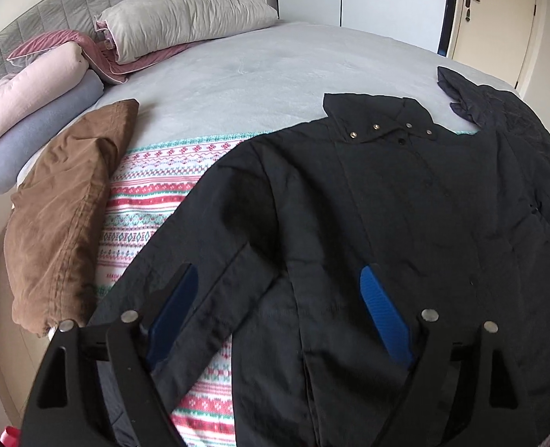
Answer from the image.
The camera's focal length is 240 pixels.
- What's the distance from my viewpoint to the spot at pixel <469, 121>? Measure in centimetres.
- 44.7 cm
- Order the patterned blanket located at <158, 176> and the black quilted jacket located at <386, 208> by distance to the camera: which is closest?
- the black quilted jacket
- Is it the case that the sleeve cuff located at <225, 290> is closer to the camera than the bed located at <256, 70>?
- yes
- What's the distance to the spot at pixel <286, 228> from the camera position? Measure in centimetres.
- 27.7 cm
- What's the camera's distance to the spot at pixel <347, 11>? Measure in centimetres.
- 140.9 cm
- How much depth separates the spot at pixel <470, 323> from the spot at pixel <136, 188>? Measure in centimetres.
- 17.7 cm
